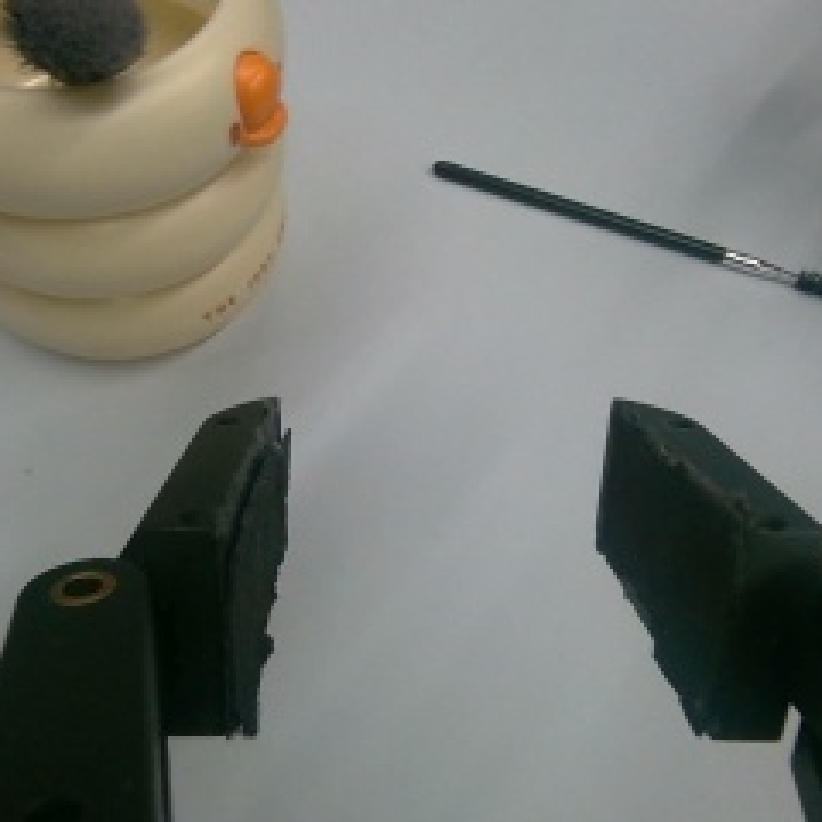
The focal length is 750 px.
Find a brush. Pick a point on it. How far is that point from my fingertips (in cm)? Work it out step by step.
Where the fingertips would meet: pixel (444, 460), depth ~ 11.4 cm
Brush: pixel (80, 39), depth ~ 13.1 cm
Forward = object depth - fingertip depth = 13.1 - 11.4 = 1.7 cm
Right of the fingertips ~ -6.3 cm
Down from the fingertips ~ -7.3 cm
Total distance = sqrt(forward**2 + right**2 + down**2) = sqrt(1.7**2 + (-6.3)**2 + (-7.3)**2) = 9.8 cm
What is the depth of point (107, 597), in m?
0.068
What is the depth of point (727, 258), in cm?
28.2
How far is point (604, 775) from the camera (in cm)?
20.0
